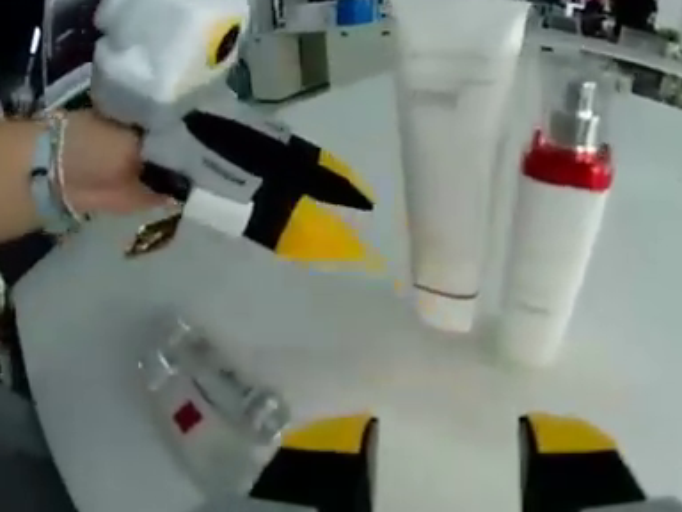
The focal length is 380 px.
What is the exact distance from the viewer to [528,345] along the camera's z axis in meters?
0.174

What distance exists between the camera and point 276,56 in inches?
131.82

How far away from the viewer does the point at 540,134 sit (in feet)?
0.414

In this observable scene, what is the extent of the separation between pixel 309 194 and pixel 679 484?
0.900 feet

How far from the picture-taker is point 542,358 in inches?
7.00

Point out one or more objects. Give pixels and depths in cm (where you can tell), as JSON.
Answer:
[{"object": "small clear bottle", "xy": [210, 390]}, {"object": "tall white tube", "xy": [453, 137], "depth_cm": 14.8}, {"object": "white pump bottle", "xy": [553, 235], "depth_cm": 13.1}]

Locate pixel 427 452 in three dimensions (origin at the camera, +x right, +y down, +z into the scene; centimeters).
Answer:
(3.9, 10.1, 16.8)

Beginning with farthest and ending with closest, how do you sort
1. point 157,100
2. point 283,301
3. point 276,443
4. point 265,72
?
point 265,72
point 283,301
point 276,443
point 157,100

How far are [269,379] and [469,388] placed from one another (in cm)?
12.0

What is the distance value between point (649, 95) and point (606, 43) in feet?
1.697

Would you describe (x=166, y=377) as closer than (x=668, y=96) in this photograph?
Yes

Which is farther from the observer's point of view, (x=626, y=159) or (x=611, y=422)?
(x=626, y=159)

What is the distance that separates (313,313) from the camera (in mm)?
258

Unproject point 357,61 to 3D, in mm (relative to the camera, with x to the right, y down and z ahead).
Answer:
(59, -1556, 2722)

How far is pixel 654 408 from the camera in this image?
14.5 cm

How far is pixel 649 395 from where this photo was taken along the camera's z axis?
0.152m

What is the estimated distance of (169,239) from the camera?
1.212ft

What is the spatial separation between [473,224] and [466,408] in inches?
3.92
